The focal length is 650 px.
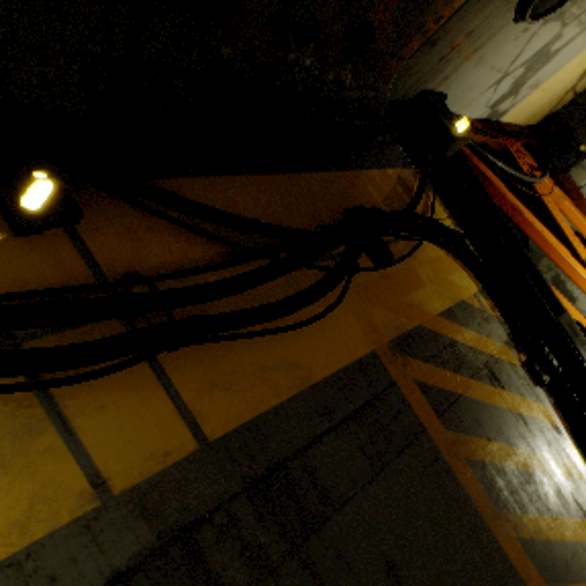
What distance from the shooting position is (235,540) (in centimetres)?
208

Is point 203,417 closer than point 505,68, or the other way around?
point 203,417

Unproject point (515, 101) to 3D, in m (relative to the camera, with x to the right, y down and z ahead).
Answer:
(2.75, -2.31, 8.12)

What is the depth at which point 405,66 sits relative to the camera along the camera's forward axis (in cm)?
525

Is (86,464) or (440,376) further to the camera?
(440,376)

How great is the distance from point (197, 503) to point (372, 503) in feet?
2.90

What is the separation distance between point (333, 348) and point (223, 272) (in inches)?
25.5

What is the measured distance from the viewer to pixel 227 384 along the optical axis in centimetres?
246

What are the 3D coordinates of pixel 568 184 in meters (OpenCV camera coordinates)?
(4.25, -1.63, 10.00)

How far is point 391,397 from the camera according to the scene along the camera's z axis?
3.18 m

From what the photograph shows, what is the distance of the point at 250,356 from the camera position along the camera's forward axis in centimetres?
264

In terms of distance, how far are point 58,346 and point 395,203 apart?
9.98ft

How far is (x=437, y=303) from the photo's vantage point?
4.16m

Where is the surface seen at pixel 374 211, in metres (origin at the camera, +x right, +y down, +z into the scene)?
(0.50, -0.47, 3.97)

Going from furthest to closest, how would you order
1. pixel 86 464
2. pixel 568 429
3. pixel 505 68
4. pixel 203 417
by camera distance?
pixel 505 68, pixel 568 429, pixel 203 417, pixel 86 464

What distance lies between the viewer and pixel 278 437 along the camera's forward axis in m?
2.49

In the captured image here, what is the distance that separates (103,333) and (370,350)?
1498 millimetres

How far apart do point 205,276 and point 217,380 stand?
1.63 ft

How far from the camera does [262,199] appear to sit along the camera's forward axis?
11.1 feet

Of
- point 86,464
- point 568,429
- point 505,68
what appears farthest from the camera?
point 505,68

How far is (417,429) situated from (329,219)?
1.31 meters

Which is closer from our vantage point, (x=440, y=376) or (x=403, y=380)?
(x=403, y=380)

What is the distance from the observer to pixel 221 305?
2703 mm
